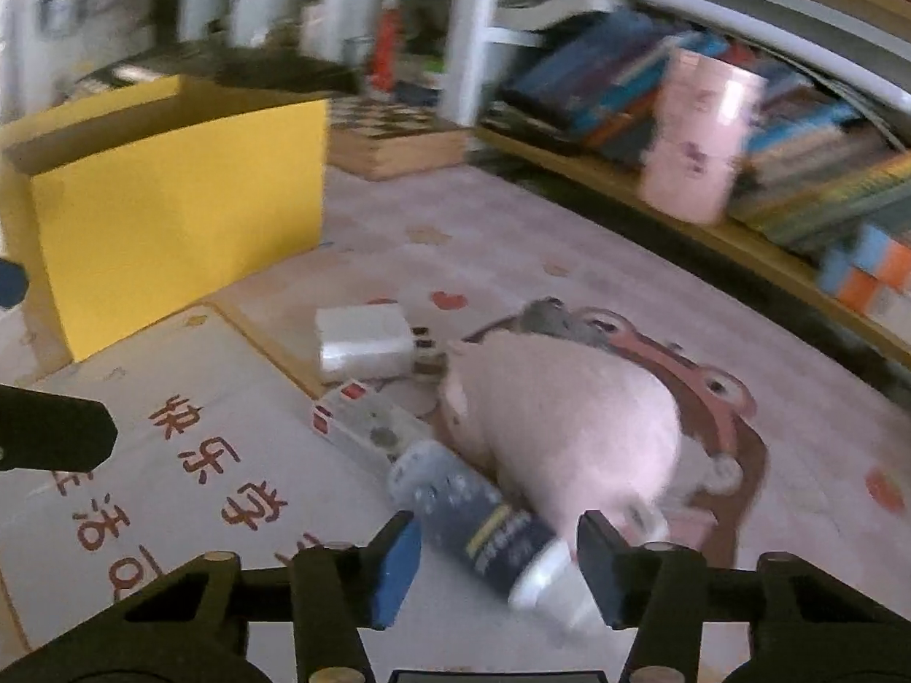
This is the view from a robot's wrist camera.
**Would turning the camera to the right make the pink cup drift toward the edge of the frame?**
No

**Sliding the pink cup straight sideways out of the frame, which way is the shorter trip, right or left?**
Right

